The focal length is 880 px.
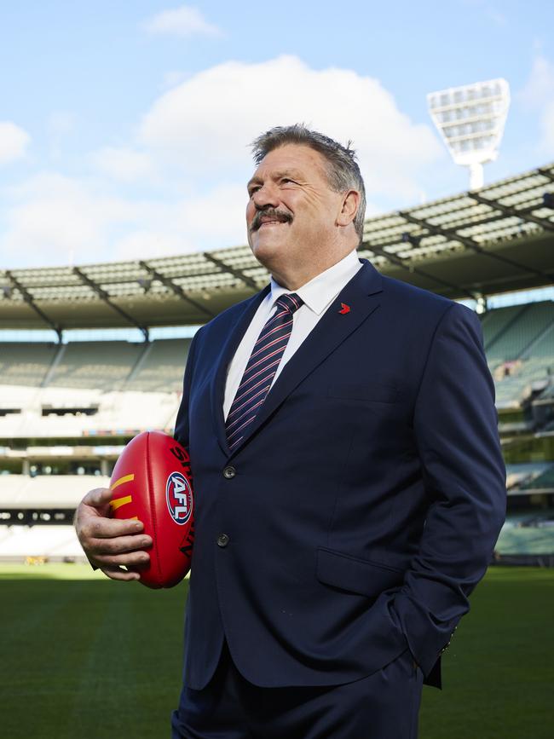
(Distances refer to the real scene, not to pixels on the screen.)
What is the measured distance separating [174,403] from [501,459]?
43641 mm

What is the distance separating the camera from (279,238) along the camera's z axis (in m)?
2.51

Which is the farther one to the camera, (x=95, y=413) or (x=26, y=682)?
(x=95, y=413)

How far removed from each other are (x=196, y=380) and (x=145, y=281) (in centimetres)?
3794

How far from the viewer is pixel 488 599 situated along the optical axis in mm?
17031

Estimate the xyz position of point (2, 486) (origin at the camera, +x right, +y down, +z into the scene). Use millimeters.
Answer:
(-14405, 6138, 46094)

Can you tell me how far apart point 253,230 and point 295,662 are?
1225mm

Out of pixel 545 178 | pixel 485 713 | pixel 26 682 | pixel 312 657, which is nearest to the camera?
pixel 312 657

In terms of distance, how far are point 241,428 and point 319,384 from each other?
0.86 ft

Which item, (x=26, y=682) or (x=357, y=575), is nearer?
(x=357, y=575)

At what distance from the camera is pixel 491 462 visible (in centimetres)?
228

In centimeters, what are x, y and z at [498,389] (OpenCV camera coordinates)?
(945, 87, 3747)

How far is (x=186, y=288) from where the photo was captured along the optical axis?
4153 cm

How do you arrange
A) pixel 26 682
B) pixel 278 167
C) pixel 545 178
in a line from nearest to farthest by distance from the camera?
pixel 278 167 < pixel 26 682 < pixel 545 178

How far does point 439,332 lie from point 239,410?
1.93ft

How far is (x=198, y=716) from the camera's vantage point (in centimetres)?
227

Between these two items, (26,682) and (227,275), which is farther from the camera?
(227,275)

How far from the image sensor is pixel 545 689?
25.3ft

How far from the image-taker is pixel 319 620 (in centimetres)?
210

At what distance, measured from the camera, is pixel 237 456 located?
2.30m

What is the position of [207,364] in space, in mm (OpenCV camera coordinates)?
(-224, -16, 2824)

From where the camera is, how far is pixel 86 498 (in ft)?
8.68

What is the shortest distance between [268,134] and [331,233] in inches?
14.6
